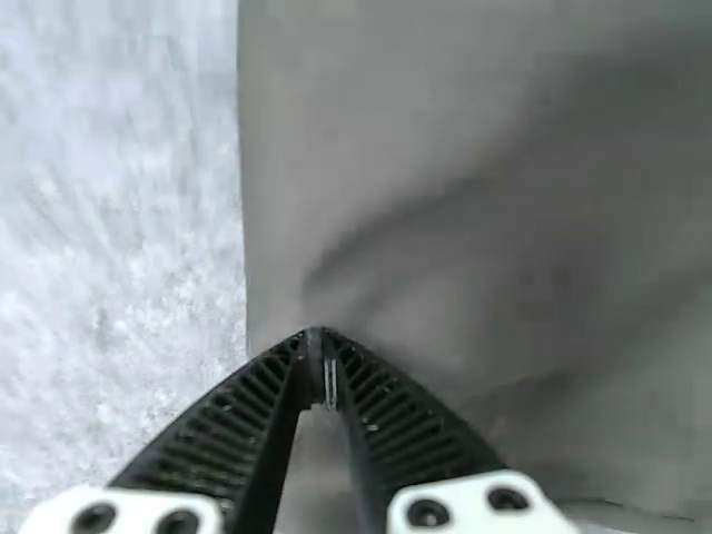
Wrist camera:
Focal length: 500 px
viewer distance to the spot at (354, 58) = 12 cm
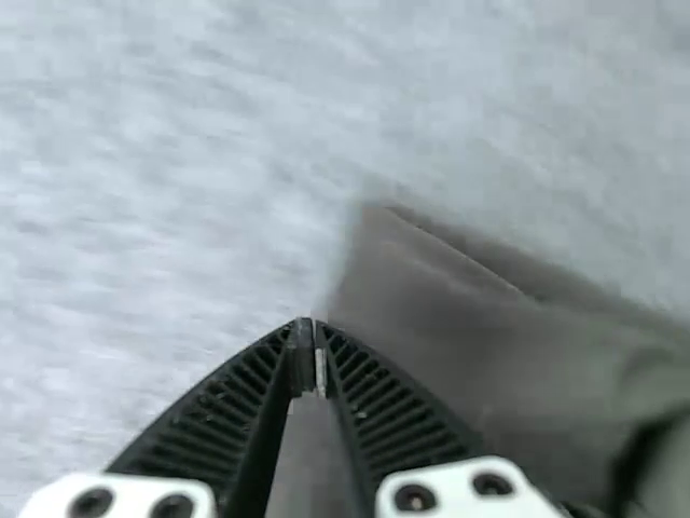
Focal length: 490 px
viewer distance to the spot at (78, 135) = 13 cm
